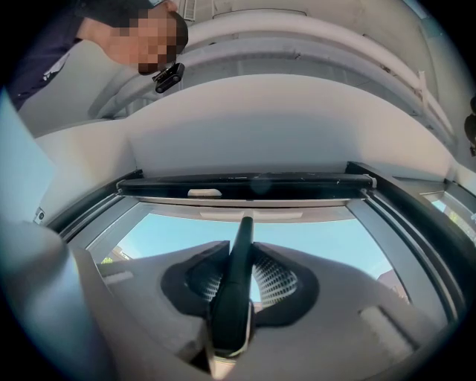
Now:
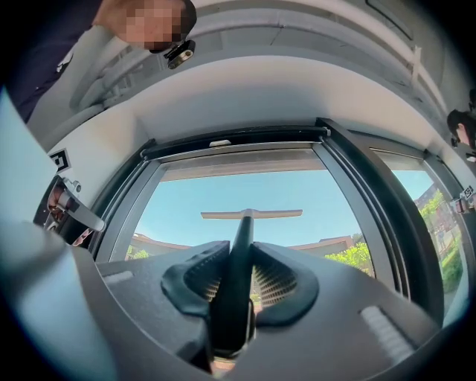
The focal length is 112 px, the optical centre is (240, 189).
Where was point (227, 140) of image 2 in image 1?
[217, 189]
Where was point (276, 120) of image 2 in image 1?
[295, 165]
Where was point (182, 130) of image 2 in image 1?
[171, 166]
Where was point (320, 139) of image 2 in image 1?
[363, 194]
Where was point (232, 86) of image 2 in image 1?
[236, 113]
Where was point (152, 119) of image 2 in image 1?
[142, 146]
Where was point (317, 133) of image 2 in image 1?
[359, 185]
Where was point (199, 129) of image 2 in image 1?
[190, 168]
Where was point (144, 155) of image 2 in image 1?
[120, 187]
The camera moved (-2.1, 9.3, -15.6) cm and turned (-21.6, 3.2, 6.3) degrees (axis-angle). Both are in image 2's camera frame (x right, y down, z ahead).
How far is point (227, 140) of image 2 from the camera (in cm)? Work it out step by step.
Same point in image 1: (217, 189)
Lens distortion: small
Corrected for the turn = (217, 189) rotated by (21.6, -3.2, -6.3) degrees = (206, 148)
Parallax in x = 206 - 227 = -21 px
Pixels from centre = 206 - 240 = -34 px
Depth = (focal length * move right - pixels from centre * move ahead) / parallax = (112 * (-2.1) - (-34) * (-15.6)) / (-21) = (-235.2 - 530.4) / (-21) = -765.6 / (-21) = 36.5 cm
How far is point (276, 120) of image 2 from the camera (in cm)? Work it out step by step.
Same point in image 1: (295, 165)
Lens distortion: too large to triangulate
Estimated depth ~ 42.7 cm
